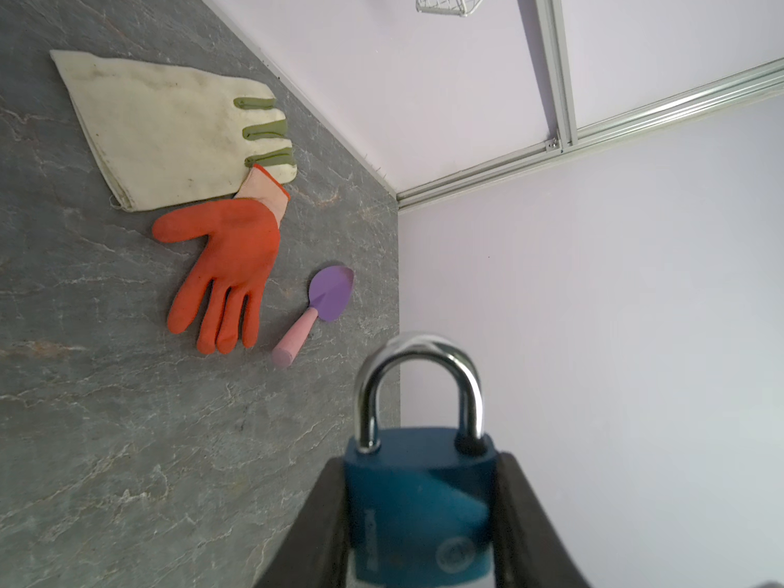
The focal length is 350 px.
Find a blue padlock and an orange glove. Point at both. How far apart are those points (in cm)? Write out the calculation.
Blue padlock: pixel (422, 477), depth ≈ 7.8 cm
Orange glove: pixel (238, 224), depth ≈ 39.5 cm
Offset across the image ≈ 22.3 cm
Depth offset = 39.5 - 7.8 = 31.7 cm
Total distance = sqrt(offset across the image^2 + depth offset^2) = sqrt(22.3^2 + 31.7^2) = 38.8 cm
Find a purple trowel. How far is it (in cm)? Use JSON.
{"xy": [331, 284], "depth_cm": 54.0}
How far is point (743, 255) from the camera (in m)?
0.559
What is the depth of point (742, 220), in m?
0.572
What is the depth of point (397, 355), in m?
0.082
